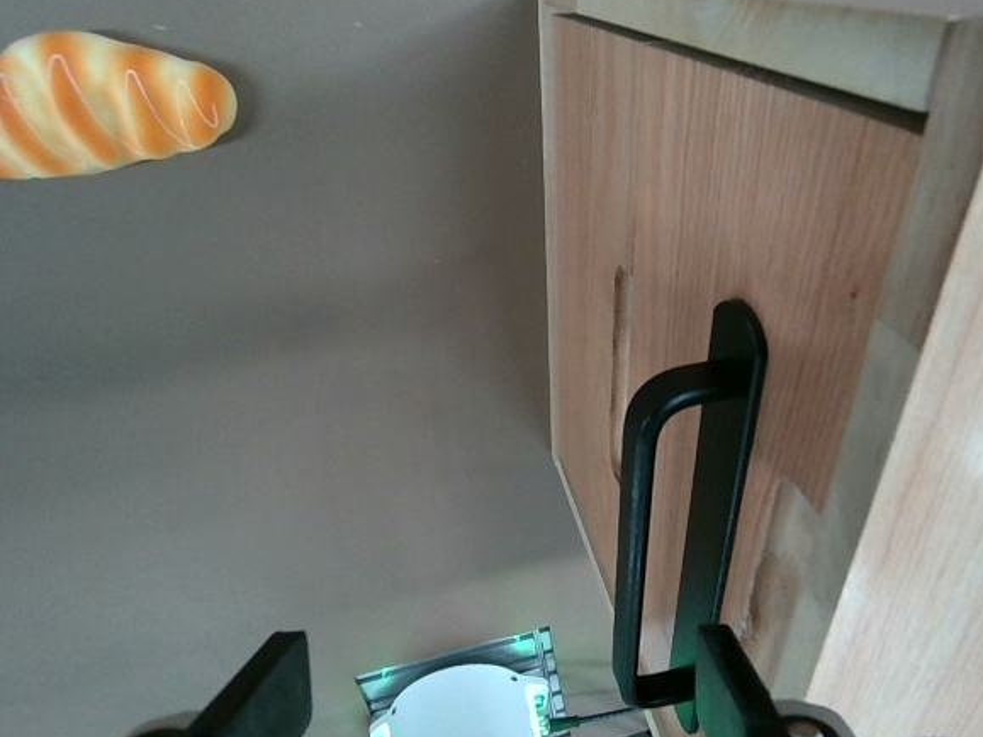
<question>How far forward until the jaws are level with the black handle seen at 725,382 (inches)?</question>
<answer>Around 1.5 in forward.</answer>
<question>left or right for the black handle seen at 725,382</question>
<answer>Right for the black handle seen at 725,382.</answer>
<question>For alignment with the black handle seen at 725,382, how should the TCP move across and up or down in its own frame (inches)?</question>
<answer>Move 2.5 in right and 2.0 in up.</answer>
